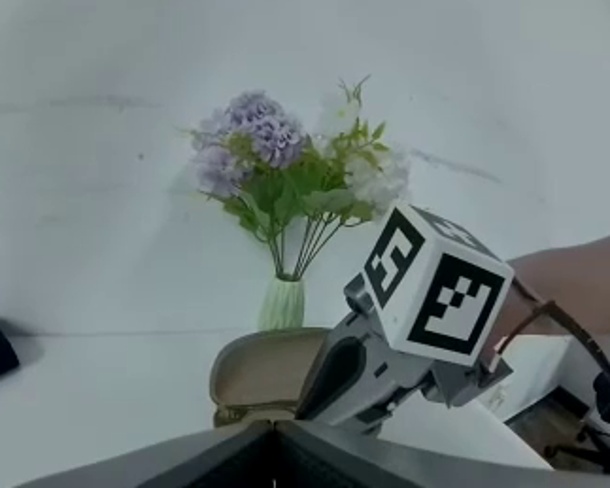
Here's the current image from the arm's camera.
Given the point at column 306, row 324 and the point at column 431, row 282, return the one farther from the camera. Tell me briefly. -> My answer is the point at column 306, row 324.
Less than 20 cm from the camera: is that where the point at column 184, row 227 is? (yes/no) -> no
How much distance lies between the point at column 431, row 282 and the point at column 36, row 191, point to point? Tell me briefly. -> Just about 42.4 cm.
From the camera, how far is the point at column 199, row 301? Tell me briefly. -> Roughly 39.3 cm from the viewpoint.
